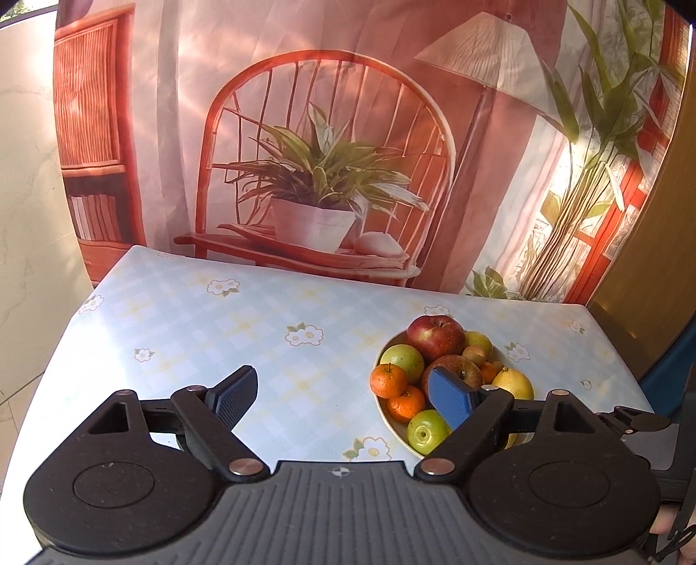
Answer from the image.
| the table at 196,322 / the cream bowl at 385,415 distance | 10 in |
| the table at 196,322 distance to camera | 15 in |
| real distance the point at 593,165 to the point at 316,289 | 23 in |
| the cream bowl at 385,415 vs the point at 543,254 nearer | the cream bowl at 385,415 |
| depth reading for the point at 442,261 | 24 in |
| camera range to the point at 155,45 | 12 in |
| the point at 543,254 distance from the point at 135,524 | 29 in |
